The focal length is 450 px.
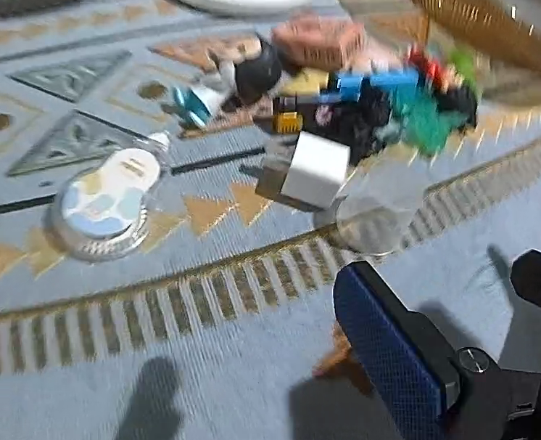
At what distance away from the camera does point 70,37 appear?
27.4 centimetres

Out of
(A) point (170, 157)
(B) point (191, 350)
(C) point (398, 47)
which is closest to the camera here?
(B) point (191, 350)

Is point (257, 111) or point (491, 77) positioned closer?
point (257, 111)

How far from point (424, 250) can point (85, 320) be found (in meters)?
0.18

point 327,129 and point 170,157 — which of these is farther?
point 327,129

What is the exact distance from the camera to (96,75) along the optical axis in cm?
25.7

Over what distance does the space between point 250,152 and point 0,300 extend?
15.3 cm

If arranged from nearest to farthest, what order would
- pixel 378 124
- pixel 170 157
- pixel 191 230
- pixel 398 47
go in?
pixel 191 230 < pixel 170 157 < pixel 378 124 < pixel 398 47

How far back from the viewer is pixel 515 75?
37.2cm

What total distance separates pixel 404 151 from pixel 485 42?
137mm

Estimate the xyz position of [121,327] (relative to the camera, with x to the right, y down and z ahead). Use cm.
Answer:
(-6.1, 4.8, 18.2)

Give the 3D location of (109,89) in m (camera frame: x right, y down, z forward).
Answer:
(-0.098, -0.080, 0.254)

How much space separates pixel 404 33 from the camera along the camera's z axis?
0.36 m

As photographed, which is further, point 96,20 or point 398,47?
point 398,47

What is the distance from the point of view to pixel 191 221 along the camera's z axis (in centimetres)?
21.8

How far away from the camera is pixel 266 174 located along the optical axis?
9.60 inches

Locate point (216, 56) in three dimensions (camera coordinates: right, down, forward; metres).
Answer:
(-0.035, -0.112, 0.291)

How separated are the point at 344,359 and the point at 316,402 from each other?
2.4 cm

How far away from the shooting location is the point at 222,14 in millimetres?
321

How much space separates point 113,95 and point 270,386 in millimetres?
189

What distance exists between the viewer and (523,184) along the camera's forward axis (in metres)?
0.29

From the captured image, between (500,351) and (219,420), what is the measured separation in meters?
0.15

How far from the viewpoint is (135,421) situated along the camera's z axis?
0.535ft
